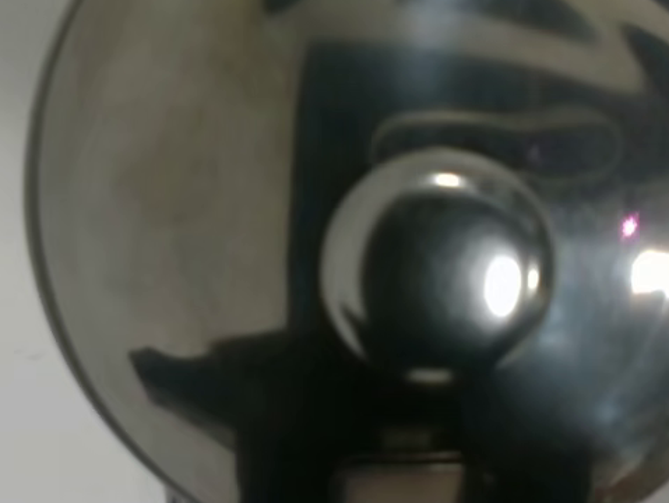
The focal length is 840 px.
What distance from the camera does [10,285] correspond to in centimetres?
27.5

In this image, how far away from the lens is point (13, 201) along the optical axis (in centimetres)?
26.0

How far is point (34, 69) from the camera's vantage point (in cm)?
23.8

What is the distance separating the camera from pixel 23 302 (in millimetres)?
277

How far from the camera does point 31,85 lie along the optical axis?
241 mm

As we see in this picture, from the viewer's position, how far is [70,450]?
0.302 meters

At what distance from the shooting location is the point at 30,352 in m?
0.286

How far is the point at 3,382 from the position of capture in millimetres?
296

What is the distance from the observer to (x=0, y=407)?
0.989 ft
